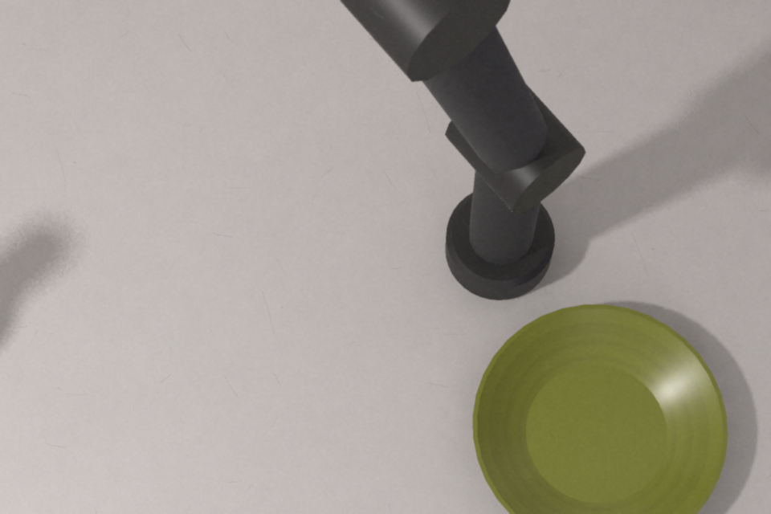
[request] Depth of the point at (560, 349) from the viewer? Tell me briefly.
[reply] 114 centimeters from the camera.
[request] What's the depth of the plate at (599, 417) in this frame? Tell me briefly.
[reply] Estimated at 113 centimeters.
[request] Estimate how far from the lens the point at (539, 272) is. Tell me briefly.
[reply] Estimated at 113 centimeters.
